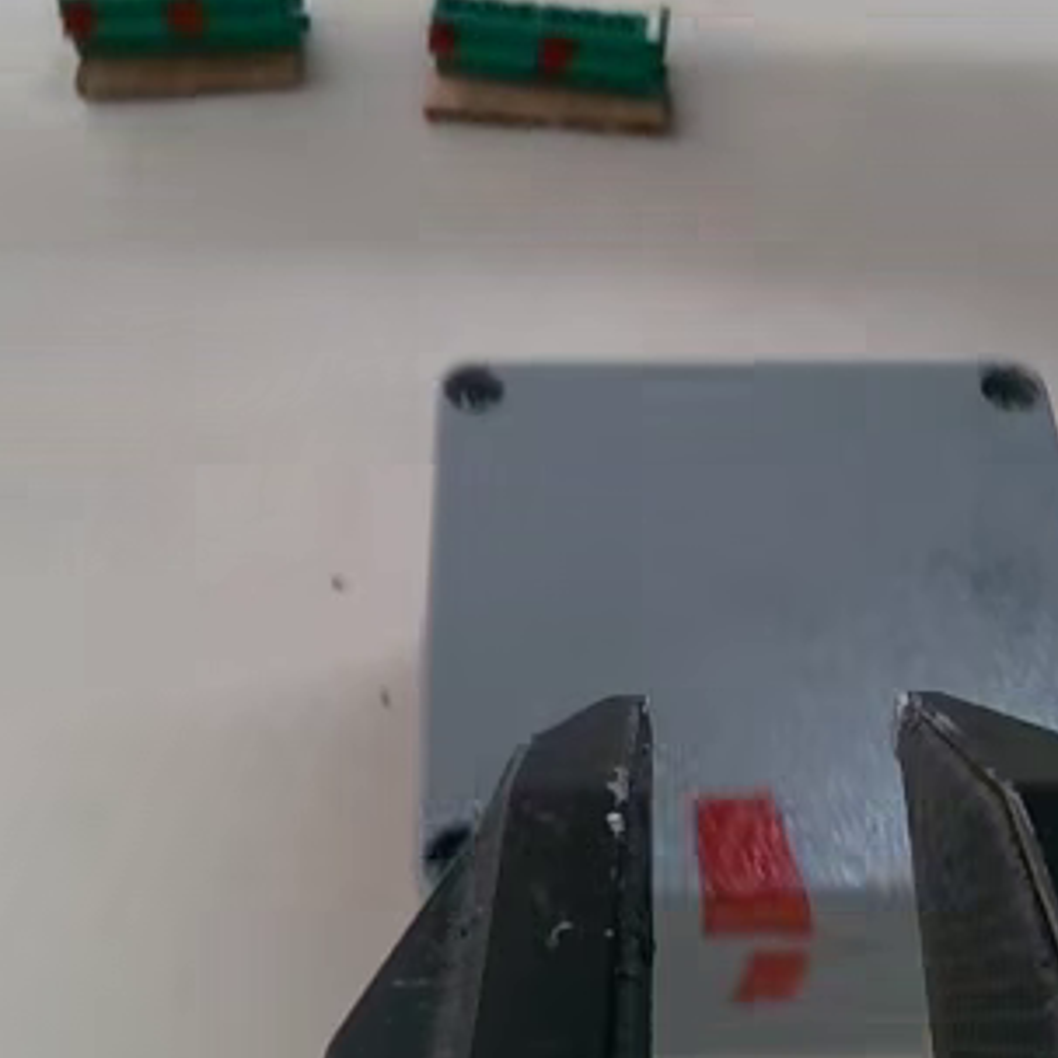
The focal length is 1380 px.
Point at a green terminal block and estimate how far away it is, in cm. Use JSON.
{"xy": [190, 29], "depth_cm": 27.1}
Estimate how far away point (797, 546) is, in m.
0.158
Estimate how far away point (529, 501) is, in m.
0.159
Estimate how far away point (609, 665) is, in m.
0.148
